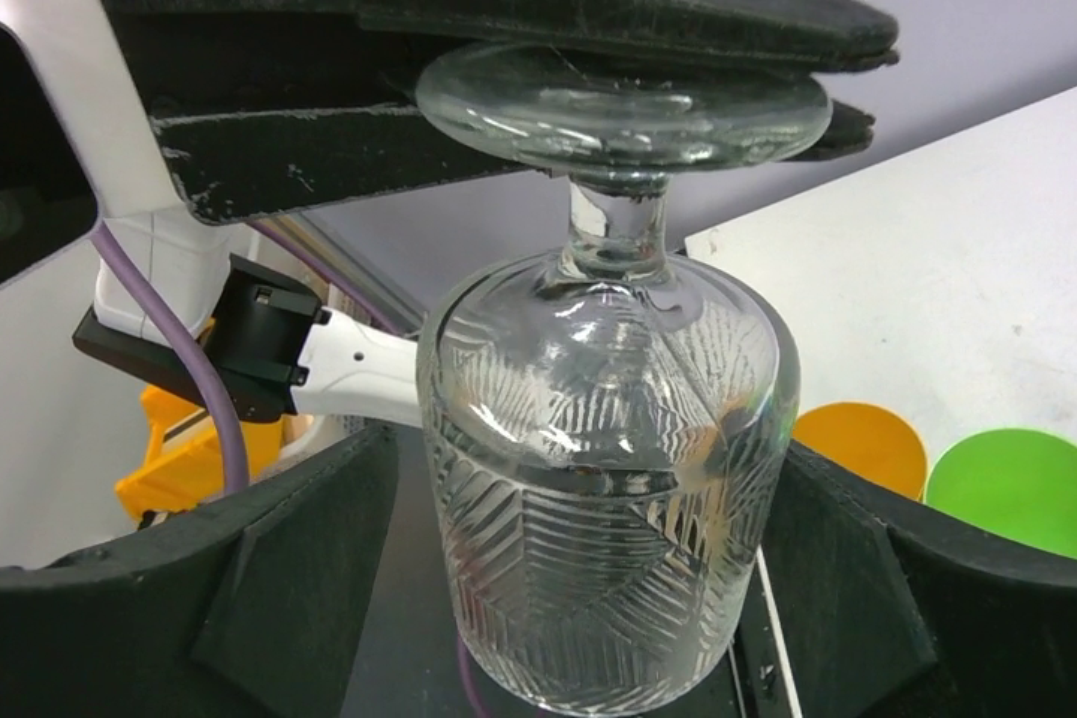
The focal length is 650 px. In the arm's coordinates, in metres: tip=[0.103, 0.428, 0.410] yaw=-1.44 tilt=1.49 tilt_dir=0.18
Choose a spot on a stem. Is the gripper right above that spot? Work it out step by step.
Stem: at (614, 250)
Spot straight below the gripper: (571, 437)
Error right in the picture ≈ 0.034 m
Error up in the picture ≈ -0.001 m
Picture right, in the arm's axes = (cos(yaw), sin(yaw)) = (cos(-1.44), sin(-1.44)) = (0.130, -0.991)
Picture up, in the arm's axes = (-sin(yaw), cos(yaw)) = (0.991, 0.130)
Move = error right × picture right + error up × picture up = 0.034 × (0.130, -0.991) + (-0.001) × (0.991, 0.130) = (0.003, -0.034) m
Target = tip + move = (0.103, 0.428) + (0.003, -0.034) = (0.106, 0.394) m
Length of the move = √(0.003² + (-0.034)²) = 0.034 m
Lined up (within 0.02 m)? 0.034 ≥ 0.02, so no
